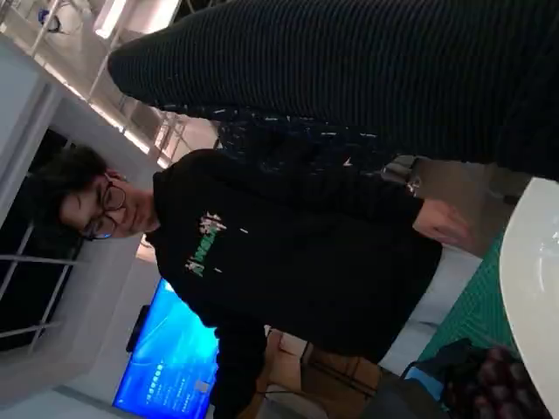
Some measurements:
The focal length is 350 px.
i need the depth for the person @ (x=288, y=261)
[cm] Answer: Estimated at 67.9 cm.
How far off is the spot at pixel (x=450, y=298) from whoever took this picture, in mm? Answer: 693 mm from the camera.
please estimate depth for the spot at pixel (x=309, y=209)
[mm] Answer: It's 707 mm away.
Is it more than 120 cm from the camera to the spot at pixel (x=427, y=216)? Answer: nope
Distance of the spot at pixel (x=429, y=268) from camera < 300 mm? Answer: nope
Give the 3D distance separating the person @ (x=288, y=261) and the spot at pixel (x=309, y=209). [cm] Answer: They're about 11.2 cm apart.
